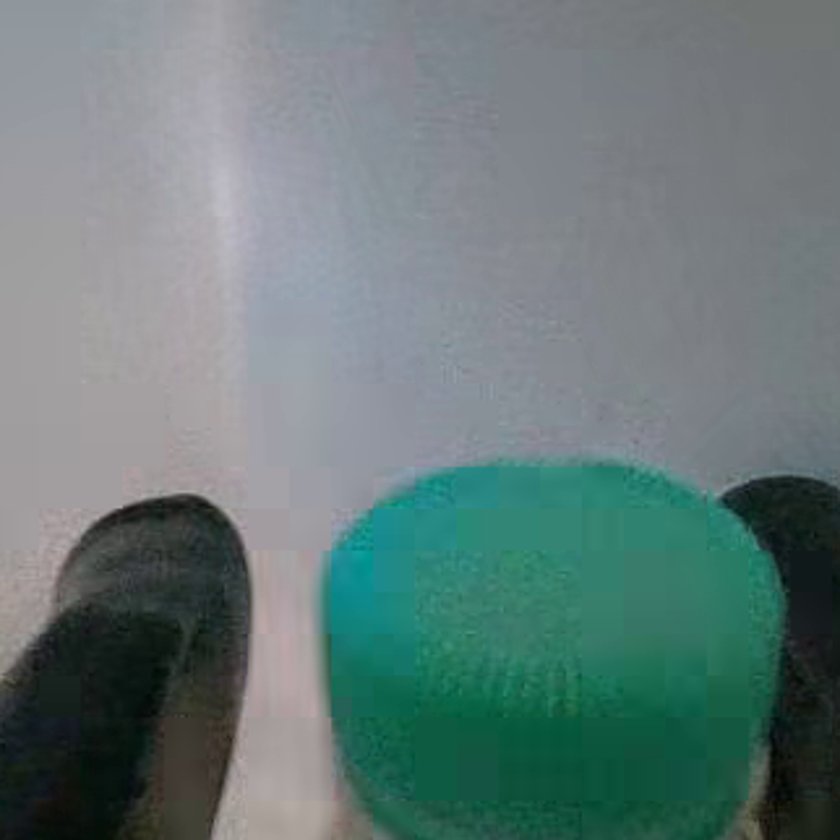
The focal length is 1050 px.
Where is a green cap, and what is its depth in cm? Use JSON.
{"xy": [551, 669], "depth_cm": 6.7}
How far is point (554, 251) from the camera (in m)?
0.09
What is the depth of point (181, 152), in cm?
9.7
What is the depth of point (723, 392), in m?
0.10
